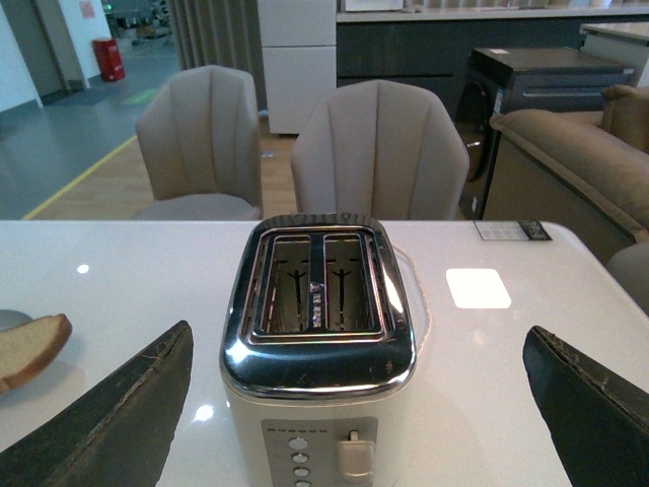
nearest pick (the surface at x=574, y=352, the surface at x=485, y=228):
surface at x=574, y=352
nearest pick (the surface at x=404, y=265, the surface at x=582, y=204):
surface at x=404, y=265
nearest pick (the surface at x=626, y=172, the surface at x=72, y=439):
surface at x=72, y=439
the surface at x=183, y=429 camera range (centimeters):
45.1
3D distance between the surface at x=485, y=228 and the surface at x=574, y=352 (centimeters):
77.4
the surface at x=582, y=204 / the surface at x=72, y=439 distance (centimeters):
147.5
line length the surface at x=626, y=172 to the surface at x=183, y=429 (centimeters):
126.8
